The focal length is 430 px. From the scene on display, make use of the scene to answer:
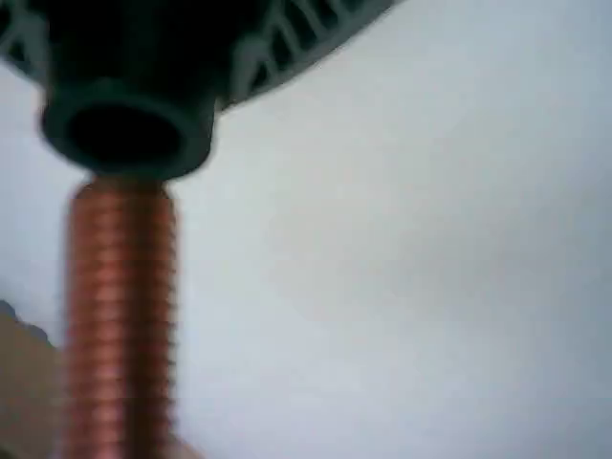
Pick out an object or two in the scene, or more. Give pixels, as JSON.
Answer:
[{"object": "bolt", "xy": [120, 316]}]

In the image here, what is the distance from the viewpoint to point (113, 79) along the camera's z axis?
61mm
